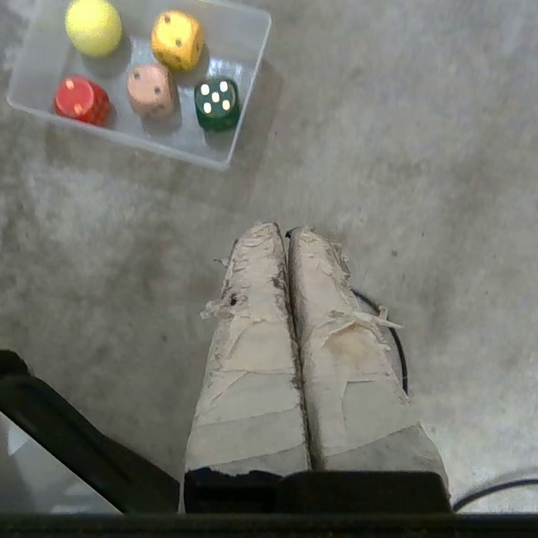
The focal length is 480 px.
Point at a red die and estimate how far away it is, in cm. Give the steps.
Location: (83, 105)
Edge pixels: (56, 92), (110, 106)
Size in the image = √((110 - 56)² + (106 - 92)²) = 56 px
Actual size ≈ 6.2 cm
Distance from the camera = focal length × actual size / size in the image = 480 × 6.2 / 56 = 53.1 cm
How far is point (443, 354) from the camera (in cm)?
57.7
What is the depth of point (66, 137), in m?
0.613
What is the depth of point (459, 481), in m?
0.577
